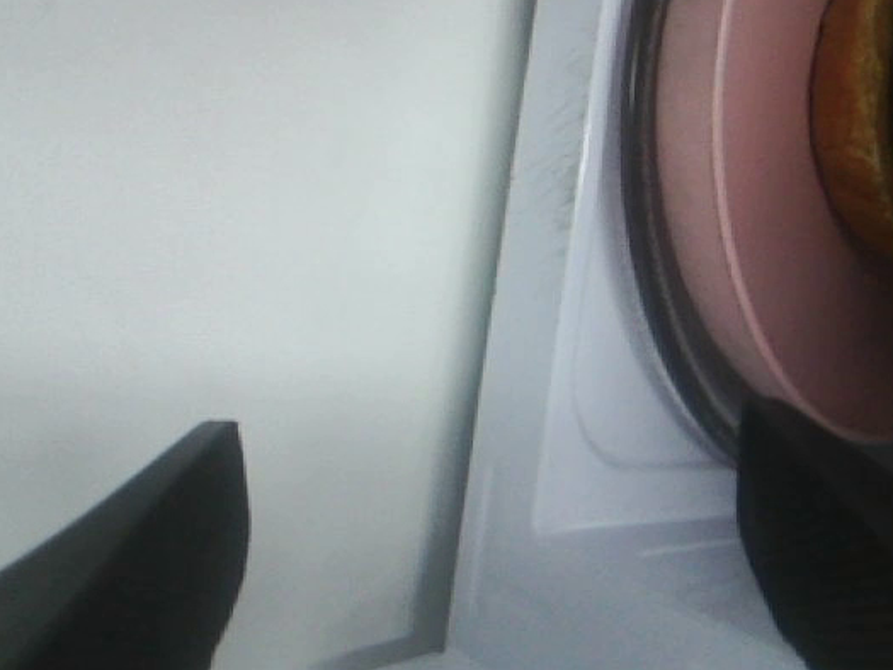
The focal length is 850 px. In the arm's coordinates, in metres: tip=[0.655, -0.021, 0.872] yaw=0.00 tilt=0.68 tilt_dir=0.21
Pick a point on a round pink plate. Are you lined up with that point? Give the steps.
Round pink plate: pixel (866, 344)
Spot straight below the gripper: (182, 314)
Offset right in the picture: about 0.189 m
Offset up in the picture: about -0.027 m
Picture right, in the arm's axes = (cos(yaw), sin(yaw)) = (cos(0.00), sin(0.00)) = (1.000, 0.000)
Picture up, in the arm's axes = (-sin(yaw), cos(yaw)) = (0.000, 1.000)
Move = offset right * picture right + offset up * picture up = 0.189 * (1.000, 0.000) + (-0.027) * (0.000, 1.000) = (0.189, -0.027) m
Goal = tip + move = (0.655, -0.021) + (0.189, -0.027) = (0.844, -0.048) m
Length of the move = sqrt(0.189^2 + (-0.027)^2) = 0.191 m
Lined up (within 0.02 m)? 0.191 >= 0.02, so no
